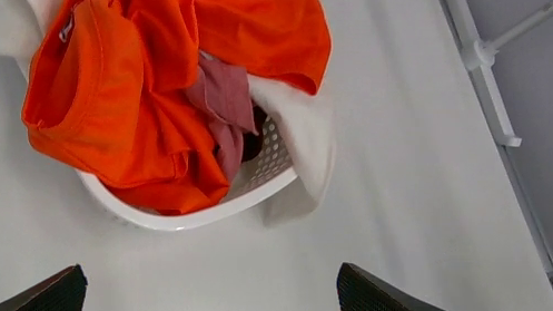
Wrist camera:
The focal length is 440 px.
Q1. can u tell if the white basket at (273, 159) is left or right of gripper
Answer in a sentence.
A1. In this image, the white basket at (273, 159) sits on the gripper's right.

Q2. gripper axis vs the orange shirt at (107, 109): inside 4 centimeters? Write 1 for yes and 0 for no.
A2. 0

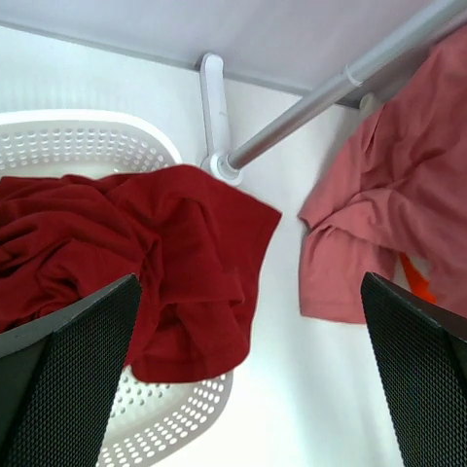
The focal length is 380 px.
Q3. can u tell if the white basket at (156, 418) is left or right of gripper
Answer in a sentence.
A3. In this image, the white basket sits on the gripper's left.

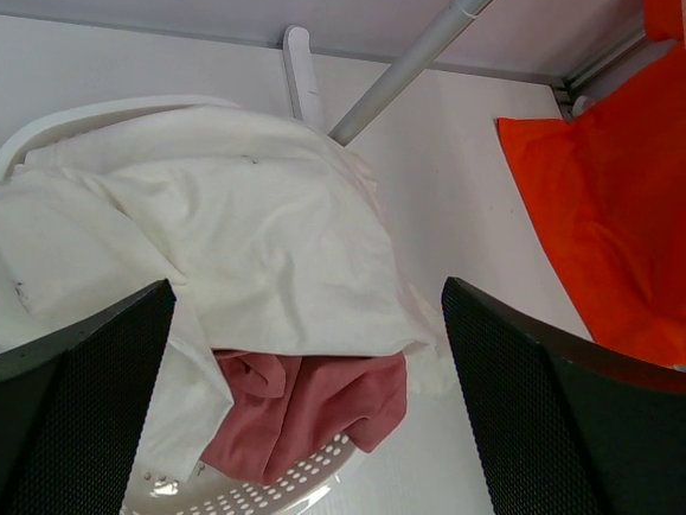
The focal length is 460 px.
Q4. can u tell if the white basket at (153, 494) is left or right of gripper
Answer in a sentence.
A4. In this image, the white basket at (153, 494) sits on the gripper's left.

